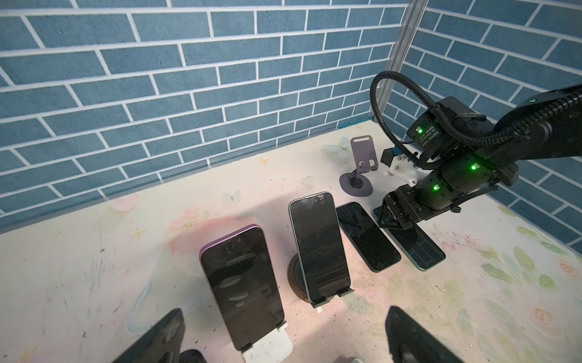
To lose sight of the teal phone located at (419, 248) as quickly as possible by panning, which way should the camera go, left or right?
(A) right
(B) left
B
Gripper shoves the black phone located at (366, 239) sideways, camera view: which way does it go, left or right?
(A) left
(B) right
B
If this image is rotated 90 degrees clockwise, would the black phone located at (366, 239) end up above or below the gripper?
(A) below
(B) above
A
